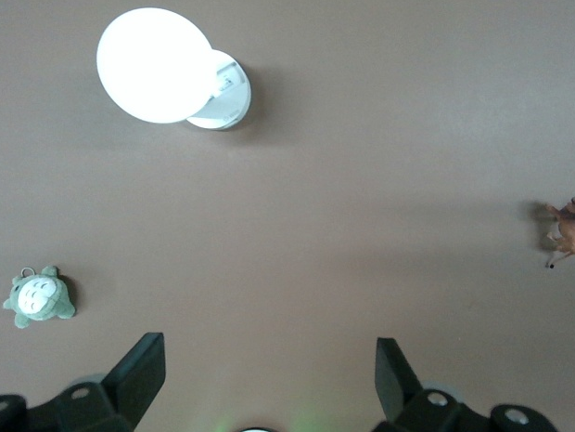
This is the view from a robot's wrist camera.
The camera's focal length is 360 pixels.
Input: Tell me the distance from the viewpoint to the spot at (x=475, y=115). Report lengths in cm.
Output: 57.6 centimetres
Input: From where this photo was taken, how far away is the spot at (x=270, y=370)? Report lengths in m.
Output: 0.669 metres
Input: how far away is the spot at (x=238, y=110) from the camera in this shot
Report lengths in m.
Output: 0.556 metres
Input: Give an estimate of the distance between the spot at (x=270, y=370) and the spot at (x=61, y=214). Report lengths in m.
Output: 0.470 metres
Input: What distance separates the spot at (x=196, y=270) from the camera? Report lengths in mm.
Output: 642 millimetres
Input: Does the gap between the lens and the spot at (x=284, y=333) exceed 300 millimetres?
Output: Yep
